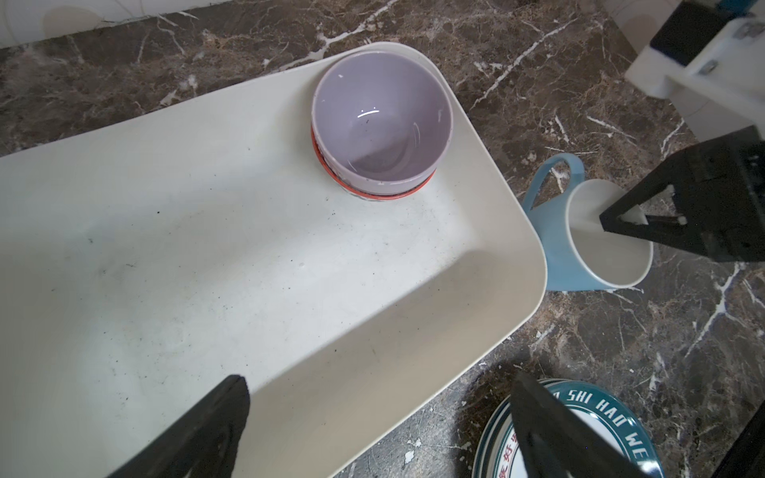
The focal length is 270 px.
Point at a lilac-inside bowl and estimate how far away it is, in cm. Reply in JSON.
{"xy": [381, 112], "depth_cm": 25.7}
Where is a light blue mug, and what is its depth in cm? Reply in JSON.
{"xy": [617, 266], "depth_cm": 22.3}
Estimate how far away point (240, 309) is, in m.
0.235
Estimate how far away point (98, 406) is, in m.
0.198
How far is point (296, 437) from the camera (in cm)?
21.6
